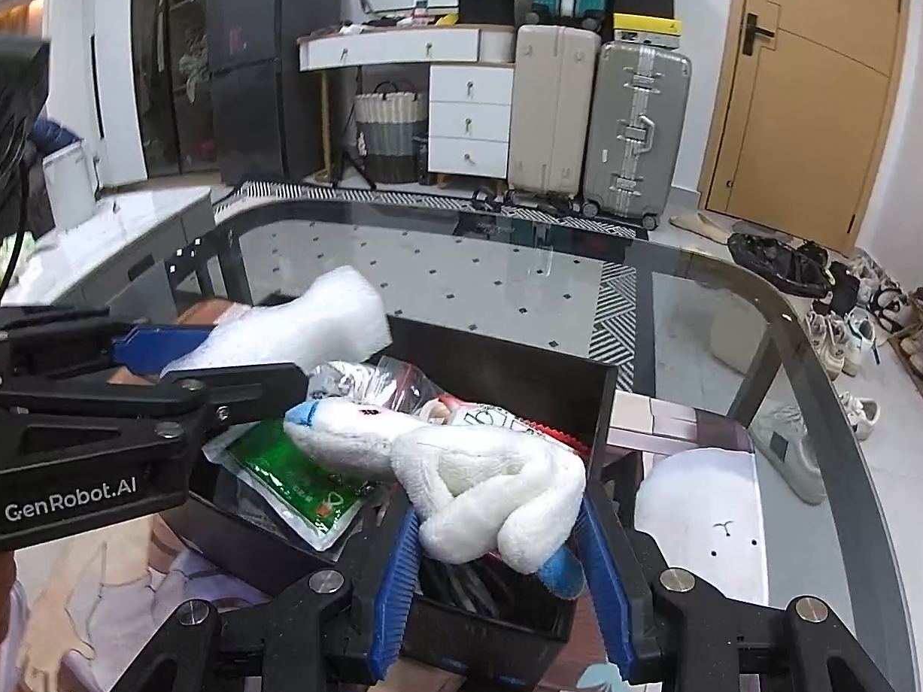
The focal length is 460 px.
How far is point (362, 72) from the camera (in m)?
1.90
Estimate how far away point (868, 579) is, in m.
0.20
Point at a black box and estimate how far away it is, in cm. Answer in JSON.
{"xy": [559, 391], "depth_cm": 20.0}
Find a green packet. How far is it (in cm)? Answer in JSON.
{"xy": [312, 499], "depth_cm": 14.1}
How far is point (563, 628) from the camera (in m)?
0.10
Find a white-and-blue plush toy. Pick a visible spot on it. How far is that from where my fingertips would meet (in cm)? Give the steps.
Where the fingertips would meet: at (504, 508), depth ~ 12.9 cm
White-and-blue plush toy: at (487, 490), depth ~ 10.6 cm
Forward = object depth - fingertip depth = 10.6 - 12.9 = -2.3 cm
Right of the fingertips ~ -0.4 cm
Down from the fingertips ~ -1.1 cm
Distance = sqrt(forward**2 + right**2 + down**2) = sqrt((-2.3)**2 + (-0.4)**2 + (-1.1)**2) = 2.6 cm
